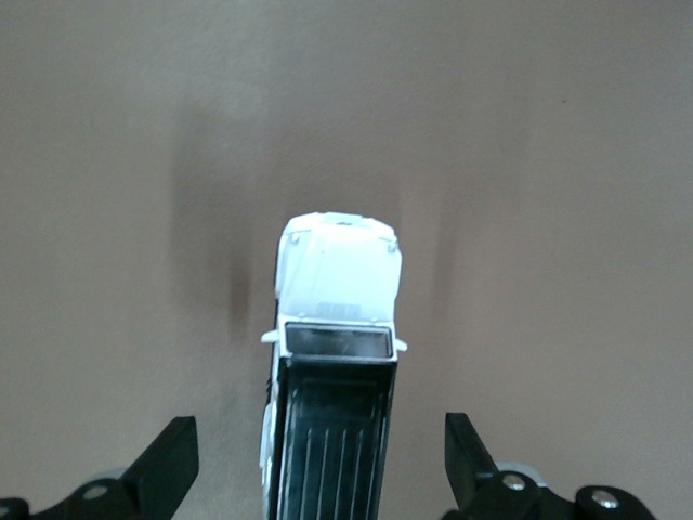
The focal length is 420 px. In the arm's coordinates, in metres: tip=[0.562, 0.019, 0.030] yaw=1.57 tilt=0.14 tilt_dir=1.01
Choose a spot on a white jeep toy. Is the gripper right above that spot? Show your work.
White jeep toy: pixel (337, 369)
Going straight down, the gripper lands at: (323, 423)
Error right in the image ≈ 0.005 m
Error up in the image ≈ 0.028 m
Image right, in the arm's axes = (cos(yaw), sin(yaw)) = (cos(1.57), sin(1.57)) = (0.001, 1.000)
Image up, in the arm's axes = (-sin(yaw), cos(yaw)) = (-1.000, 0.001)
Move = error right × image right + error up × image up = 0.005 × (0.001, 1.000) + 0.028 × (-1.000, 0.001) = (-0.028, 0.005) m
Goal = tip + move = (0.562, 0.019) + (-0.028, 0.005) = (0.534, 0.024) m
Length of the move = √((-0.028)² + 0.005²) = 0.028 m
Lined up (within 0.02 m)? 0.028 ≥ 0.02, so no
